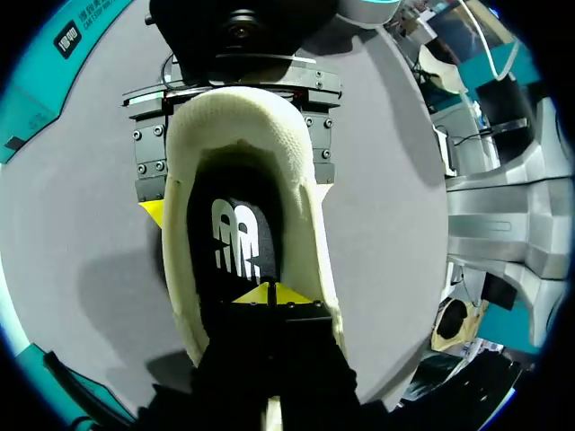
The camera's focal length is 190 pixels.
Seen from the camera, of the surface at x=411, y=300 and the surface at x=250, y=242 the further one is the surface at x=411, y=300.
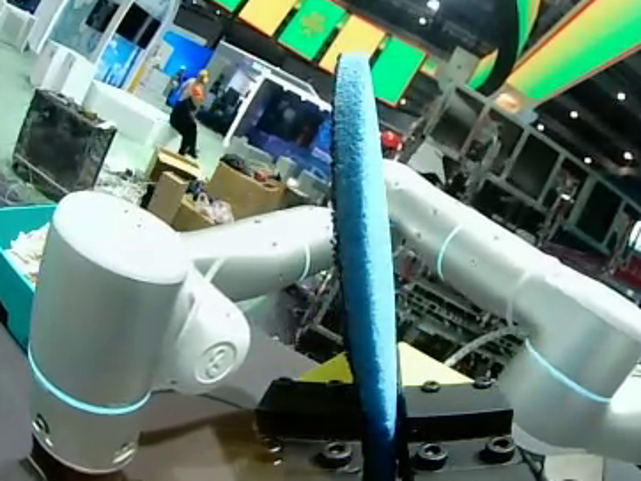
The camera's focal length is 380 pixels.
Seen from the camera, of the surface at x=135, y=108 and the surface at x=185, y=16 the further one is the surface at x=185, y=16.
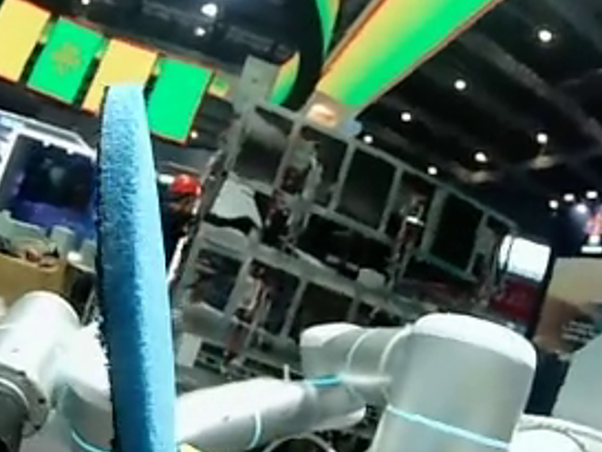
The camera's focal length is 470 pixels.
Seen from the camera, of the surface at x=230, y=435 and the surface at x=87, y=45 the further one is the surface at x=87, y=45.
